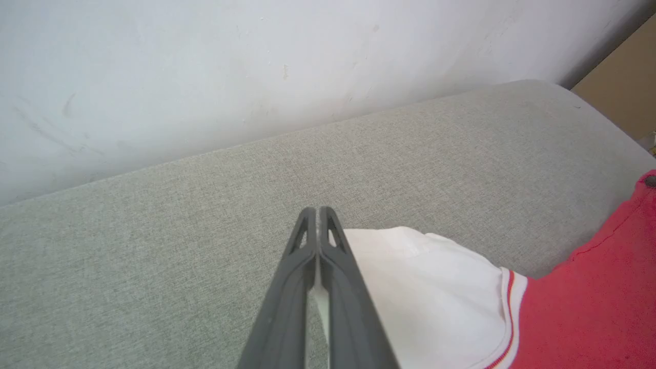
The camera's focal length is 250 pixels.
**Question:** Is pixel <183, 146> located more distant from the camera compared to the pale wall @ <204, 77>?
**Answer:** yes

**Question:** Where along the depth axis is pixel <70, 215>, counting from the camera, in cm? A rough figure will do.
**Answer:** 18cm

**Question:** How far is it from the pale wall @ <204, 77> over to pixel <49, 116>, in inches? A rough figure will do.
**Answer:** 6in

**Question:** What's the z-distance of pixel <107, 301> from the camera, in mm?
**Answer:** 148mm

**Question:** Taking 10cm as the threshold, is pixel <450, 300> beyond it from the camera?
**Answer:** yes

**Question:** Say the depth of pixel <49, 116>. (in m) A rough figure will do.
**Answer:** 0.24m

